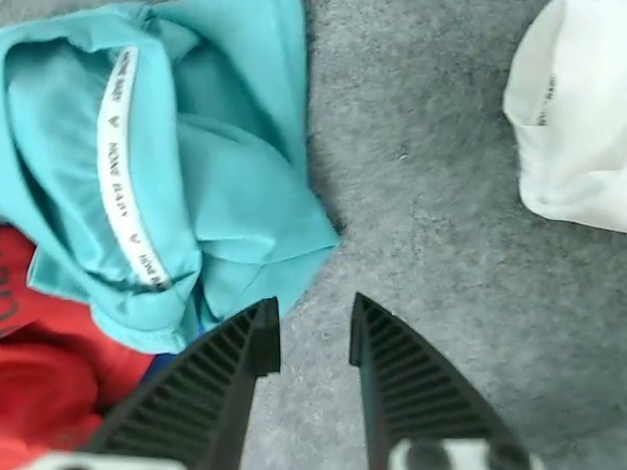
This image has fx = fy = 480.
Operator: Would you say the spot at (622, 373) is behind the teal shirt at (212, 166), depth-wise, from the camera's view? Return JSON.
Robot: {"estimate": true}
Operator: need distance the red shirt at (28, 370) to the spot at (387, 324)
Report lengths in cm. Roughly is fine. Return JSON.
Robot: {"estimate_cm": 17}
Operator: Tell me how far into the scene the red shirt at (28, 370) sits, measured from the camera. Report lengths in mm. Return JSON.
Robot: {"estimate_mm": 209}
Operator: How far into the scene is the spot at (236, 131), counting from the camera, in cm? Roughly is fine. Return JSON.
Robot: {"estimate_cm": 22}
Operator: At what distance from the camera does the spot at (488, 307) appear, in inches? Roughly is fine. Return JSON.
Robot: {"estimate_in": 10}
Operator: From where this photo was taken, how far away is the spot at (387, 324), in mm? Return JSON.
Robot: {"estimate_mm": 117}
